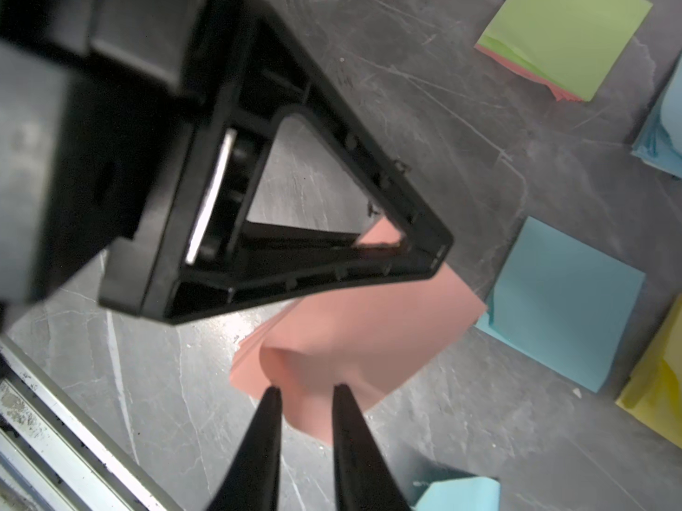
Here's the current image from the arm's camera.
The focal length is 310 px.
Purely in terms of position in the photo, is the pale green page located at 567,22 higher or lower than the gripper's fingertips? higher
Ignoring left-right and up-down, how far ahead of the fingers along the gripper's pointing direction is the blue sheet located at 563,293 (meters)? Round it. 0.10 m
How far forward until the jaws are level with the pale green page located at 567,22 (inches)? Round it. 7 in
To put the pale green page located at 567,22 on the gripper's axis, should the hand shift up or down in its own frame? up
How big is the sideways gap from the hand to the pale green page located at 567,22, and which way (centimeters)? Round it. 17 cm right
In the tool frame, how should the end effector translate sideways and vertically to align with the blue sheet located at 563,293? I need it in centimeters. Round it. 17 cm right; 4 cm down
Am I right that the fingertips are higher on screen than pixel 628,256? no
